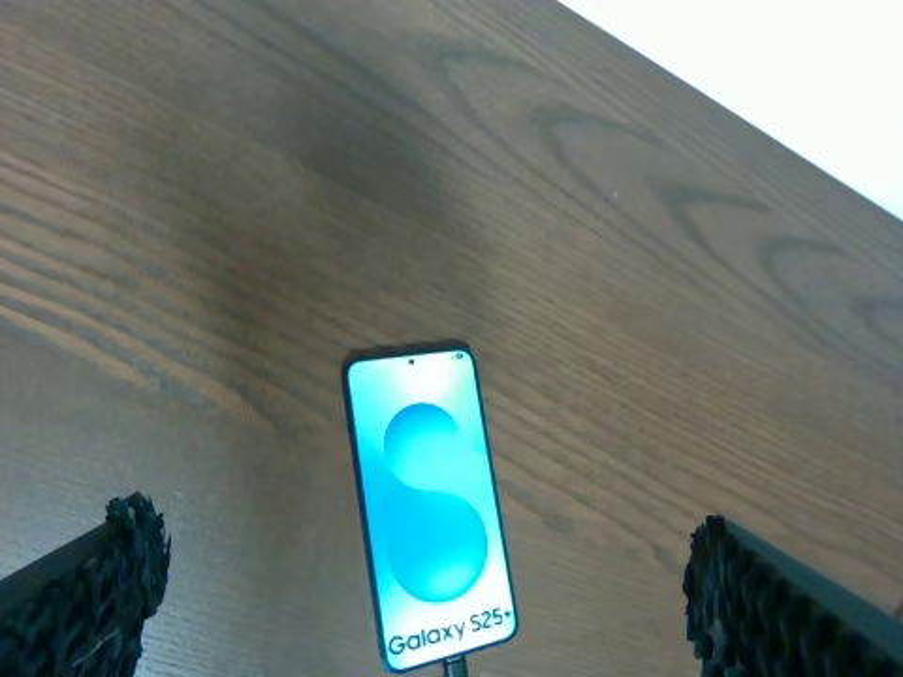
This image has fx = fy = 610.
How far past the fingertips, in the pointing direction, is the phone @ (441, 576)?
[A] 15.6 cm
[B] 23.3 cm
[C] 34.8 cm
A
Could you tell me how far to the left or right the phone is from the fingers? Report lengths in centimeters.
0.8 cm right
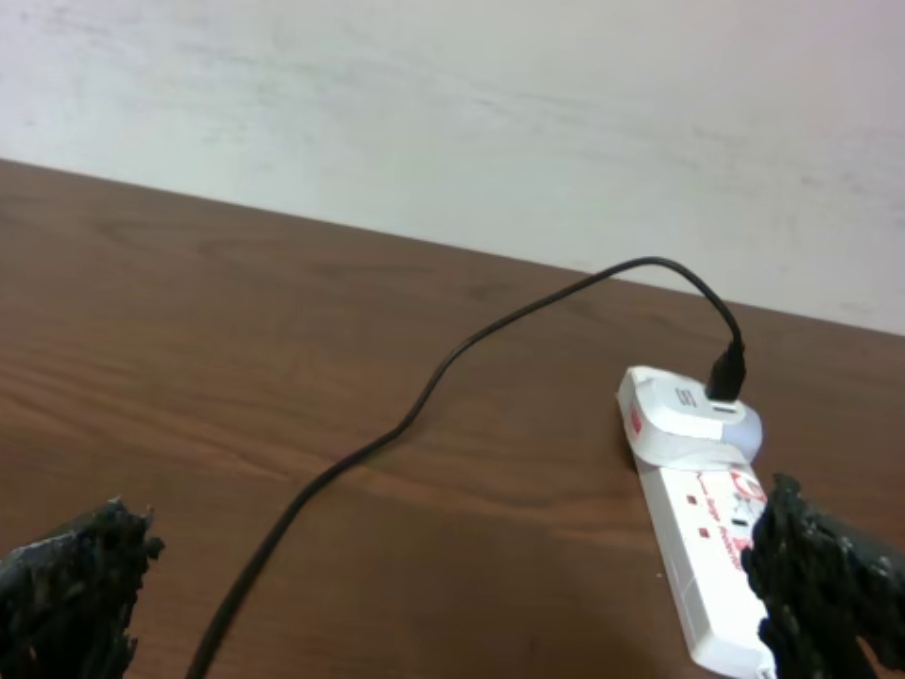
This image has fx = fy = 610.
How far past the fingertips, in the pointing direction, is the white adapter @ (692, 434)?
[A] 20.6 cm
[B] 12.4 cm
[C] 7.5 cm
A
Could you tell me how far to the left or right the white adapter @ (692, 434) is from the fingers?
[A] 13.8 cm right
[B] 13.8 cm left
A
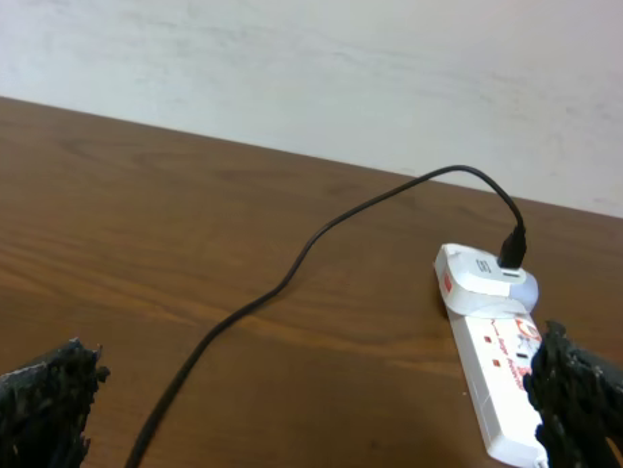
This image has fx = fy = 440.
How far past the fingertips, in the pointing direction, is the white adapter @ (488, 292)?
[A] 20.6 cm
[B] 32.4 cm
A
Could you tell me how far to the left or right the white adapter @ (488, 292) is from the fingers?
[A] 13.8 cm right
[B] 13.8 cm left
A
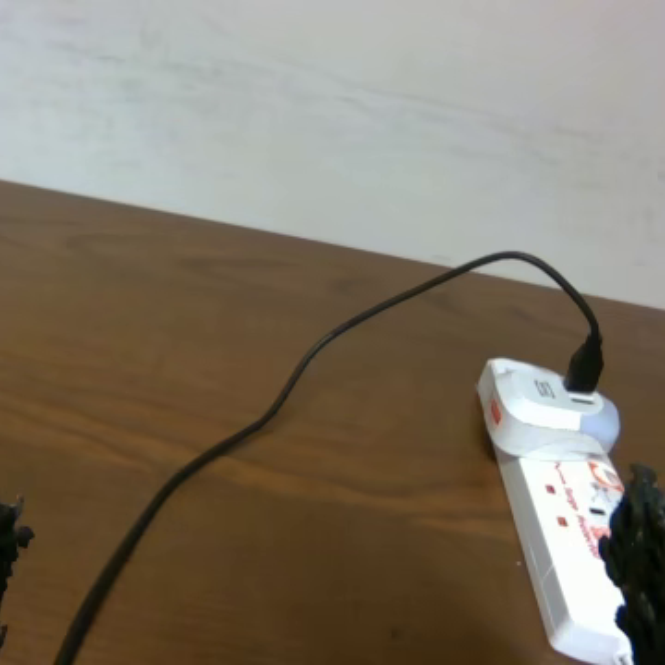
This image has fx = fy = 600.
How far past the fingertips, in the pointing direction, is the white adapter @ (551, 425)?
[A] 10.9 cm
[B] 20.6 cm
B
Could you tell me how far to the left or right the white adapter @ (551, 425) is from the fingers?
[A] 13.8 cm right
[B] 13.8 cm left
A
